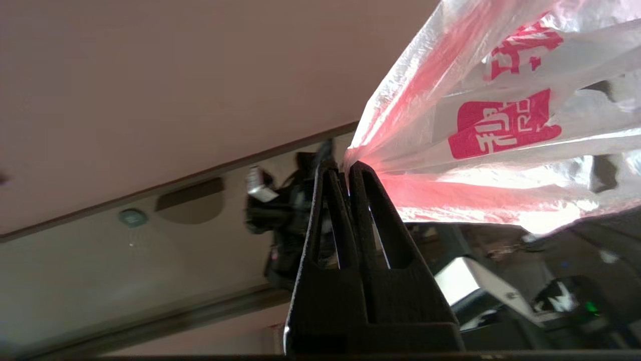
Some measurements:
As far as I can tell, the spot at pixel 355,38 is 0.565 m from the camera.
The spot at pixel 170,83 is at a depth of 0.586 m.
The spot at pixel 245,82 has a depth from the camera of 0.599 m.
The distance separating the spot at pixel 228,34 and the spot at pixel 207,58 is roughly 0.058 m.
Measured in 3D, the distance from the spot at pixel 245,82 to the spot at pixel 294,32 is 0.131 m.
